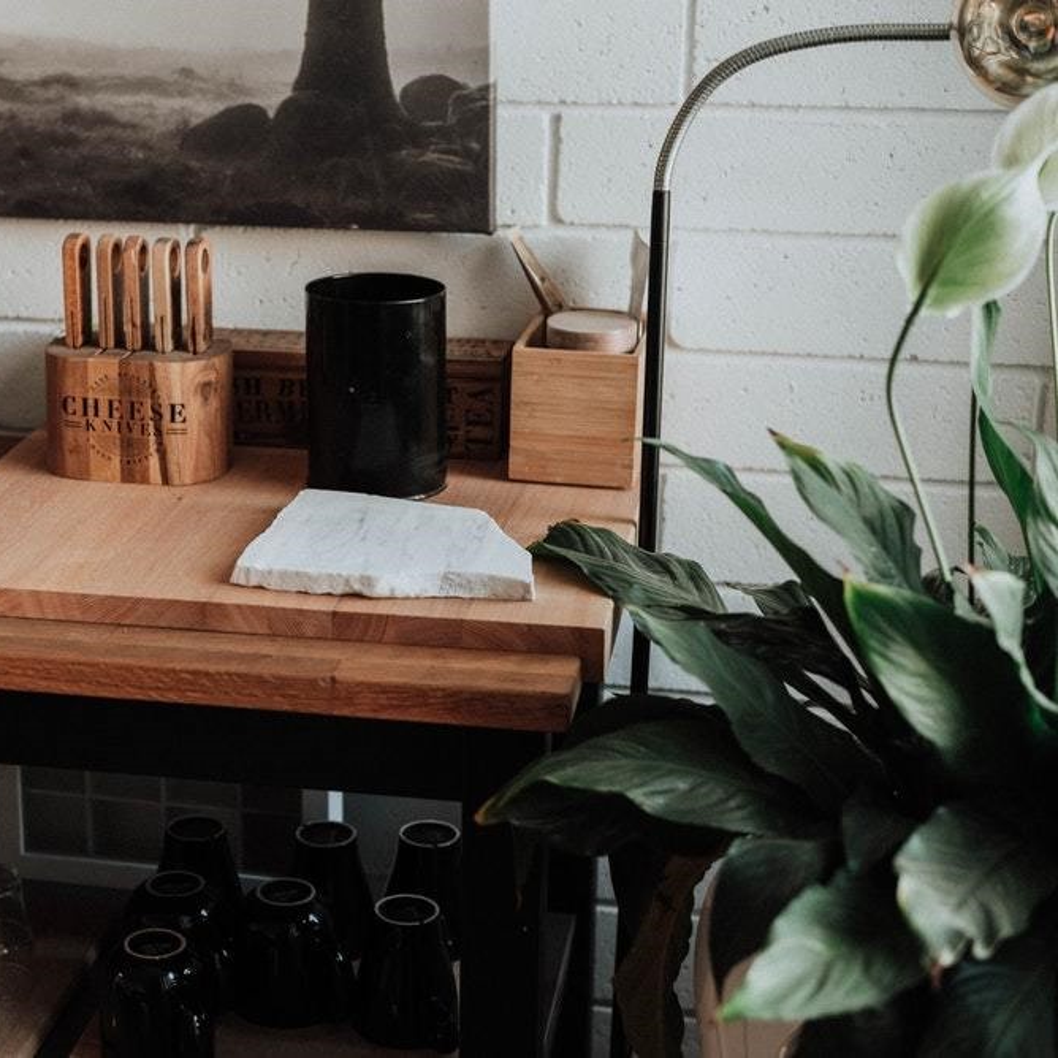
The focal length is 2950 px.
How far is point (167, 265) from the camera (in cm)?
236.9
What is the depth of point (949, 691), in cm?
178.0
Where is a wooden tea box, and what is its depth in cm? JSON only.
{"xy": [290, 411], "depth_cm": 248.2}
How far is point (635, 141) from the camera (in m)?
2.447
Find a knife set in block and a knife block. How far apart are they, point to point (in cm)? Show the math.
Knife set in block: at (138, 366), depth ≈ 236.0 cm
Knife block: at (138, 414), depth ≈ 237.3 cm
Gap across the image ≈ 3.8 cm
Depth gap = 237.3 - 236.0 = 1.3 cm
Distance = √(gap across the image² + depth gap²) = √(3.8² + 1.3²) = 4.0 cm
